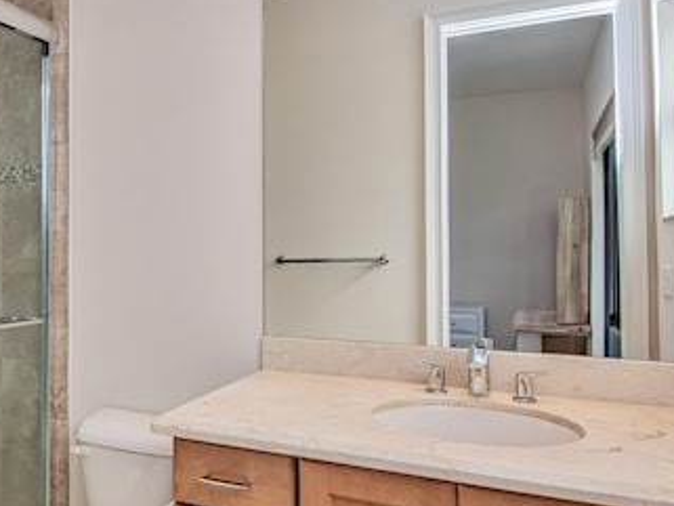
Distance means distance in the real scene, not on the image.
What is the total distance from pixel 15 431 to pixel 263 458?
122 cm

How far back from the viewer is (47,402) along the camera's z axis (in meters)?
2.04

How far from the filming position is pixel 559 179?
64.5 inches

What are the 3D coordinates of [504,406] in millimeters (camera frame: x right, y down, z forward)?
(367, 347, 1501)

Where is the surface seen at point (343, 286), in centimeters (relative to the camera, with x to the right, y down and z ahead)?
(1, 9, 178)

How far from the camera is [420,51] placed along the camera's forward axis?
1.71m

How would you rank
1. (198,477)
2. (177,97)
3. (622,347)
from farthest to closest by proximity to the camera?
(177,97)
(622,347)
(198,477)

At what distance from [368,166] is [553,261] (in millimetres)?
530

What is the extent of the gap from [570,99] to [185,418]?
1195 millimetres

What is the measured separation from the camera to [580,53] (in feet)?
5.27

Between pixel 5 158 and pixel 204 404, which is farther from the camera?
pixel 5 158

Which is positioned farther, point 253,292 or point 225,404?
point 253,292

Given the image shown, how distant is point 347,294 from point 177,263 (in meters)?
0.56

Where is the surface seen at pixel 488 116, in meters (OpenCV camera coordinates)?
(0.38, -0.35, 1.67)

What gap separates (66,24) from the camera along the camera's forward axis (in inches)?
79.7

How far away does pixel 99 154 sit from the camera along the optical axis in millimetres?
1987

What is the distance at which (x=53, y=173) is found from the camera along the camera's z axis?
2.03 meters

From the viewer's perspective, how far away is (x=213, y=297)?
188cm

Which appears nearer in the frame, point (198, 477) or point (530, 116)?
point (198, 477)

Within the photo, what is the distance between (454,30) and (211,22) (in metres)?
0.73

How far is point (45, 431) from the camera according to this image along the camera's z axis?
2050mm

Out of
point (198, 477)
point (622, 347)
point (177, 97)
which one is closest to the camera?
point (198, 477)

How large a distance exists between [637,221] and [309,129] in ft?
2.78
